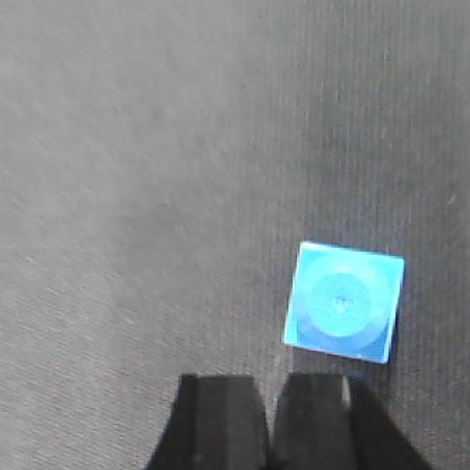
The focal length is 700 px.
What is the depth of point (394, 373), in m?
0.235
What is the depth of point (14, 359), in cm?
25.1
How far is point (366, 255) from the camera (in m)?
0.212
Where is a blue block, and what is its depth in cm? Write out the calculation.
Location: (344, 300)
Endpoints: (334, 353), (353, 249)
Apparent span = sqrt((353 - 334)**2 + (353 - 249)**2) = 106 px
Physical span ~ 3.2 cm
Depth = focal length * physical span / apparent span = 700 * 3.2 / 106 = 21.1 cm
